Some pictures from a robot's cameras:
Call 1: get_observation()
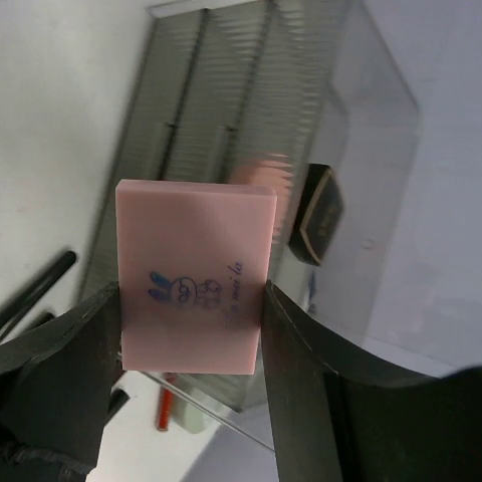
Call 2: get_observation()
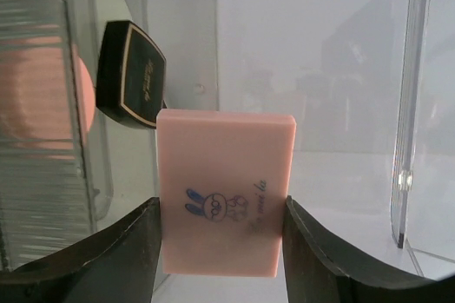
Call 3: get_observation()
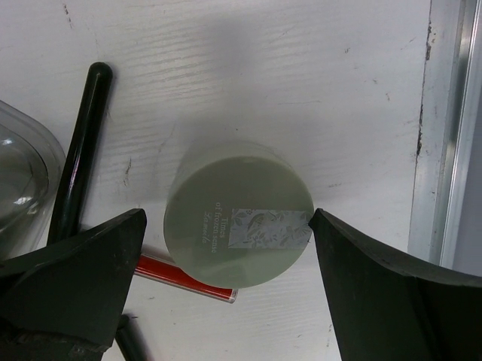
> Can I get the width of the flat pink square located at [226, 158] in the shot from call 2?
The estimated width of the flat pink square located at [226, 158] in the shot from call 2 is 50 millimetres.
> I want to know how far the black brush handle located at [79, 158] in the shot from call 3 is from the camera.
Seen from the camera, the black brush handle located at [79, 158] in the shot from call 3 lies at a depth of 151 millimetres.
